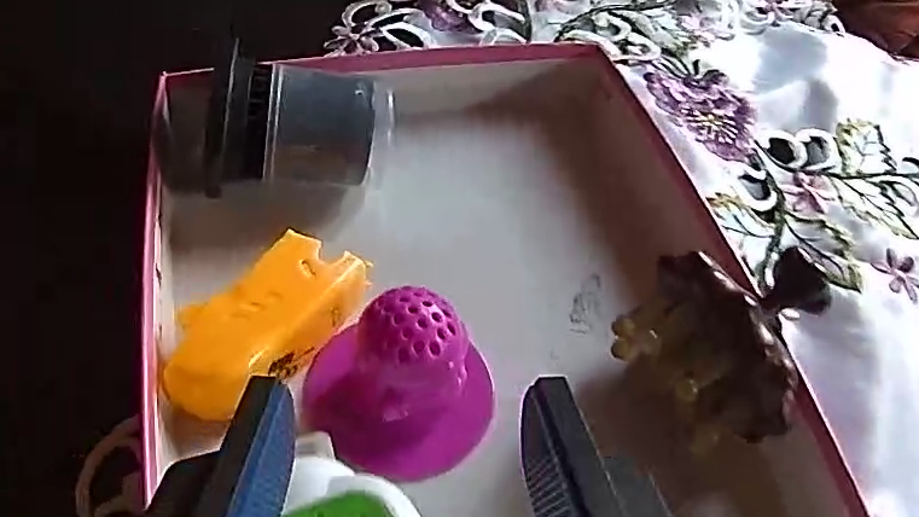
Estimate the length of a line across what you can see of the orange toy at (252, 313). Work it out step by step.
Physical size: about 3.1 cm
Endpoints: (231, 283), (291, 366)
Size in the image = sqrt((291 - 231)^2 + (366 - 283)^2) = 102 px
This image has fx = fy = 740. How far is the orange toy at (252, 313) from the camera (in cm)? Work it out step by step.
Depth = focal length * physical size / size in the image = 740 * 3.1 / 102 = 22.5 cm
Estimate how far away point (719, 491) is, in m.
0.205
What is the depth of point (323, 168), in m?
0.261
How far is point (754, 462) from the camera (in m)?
0.212
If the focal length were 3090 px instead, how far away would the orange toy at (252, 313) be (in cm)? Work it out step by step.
Depth = focal length * physical size / size in the image = 3090 * 3.1 / 102 = 93.9 cm
